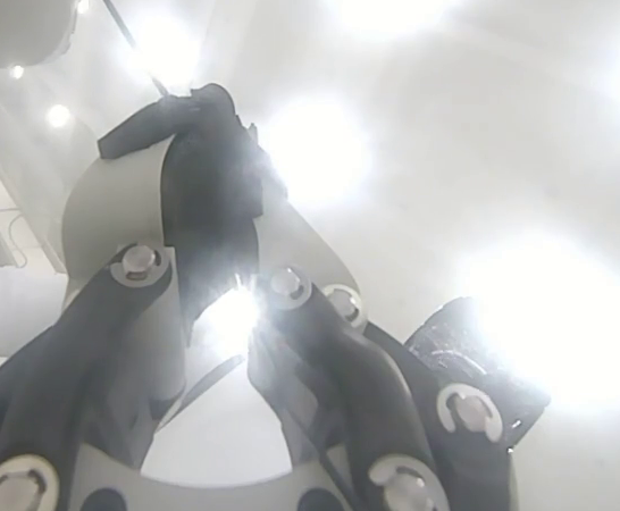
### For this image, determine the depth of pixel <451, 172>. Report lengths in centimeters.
447.4

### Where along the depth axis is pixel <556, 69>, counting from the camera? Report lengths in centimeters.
400.5

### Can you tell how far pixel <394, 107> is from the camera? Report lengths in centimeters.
446.5

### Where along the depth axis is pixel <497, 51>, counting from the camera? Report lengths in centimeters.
409.2

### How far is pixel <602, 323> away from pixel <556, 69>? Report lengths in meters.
1.967

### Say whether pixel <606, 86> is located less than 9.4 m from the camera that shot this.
Yes

